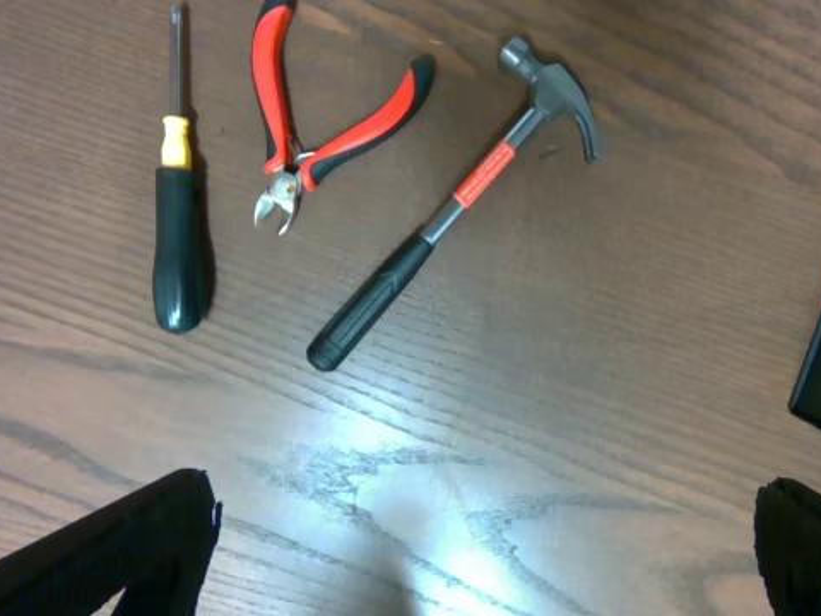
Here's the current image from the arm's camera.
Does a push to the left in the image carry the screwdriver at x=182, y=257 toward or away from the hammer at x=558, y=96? away from
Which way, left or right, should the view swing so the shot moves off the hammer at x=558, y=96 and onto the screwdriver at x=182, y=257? left
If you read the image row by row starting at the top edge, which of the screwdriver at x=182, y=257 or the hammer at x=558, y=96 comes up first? the hammer
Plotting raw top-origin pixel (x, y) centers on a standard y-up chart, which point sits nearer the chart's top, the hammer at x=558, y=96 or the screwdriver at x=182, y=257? the screwdriver
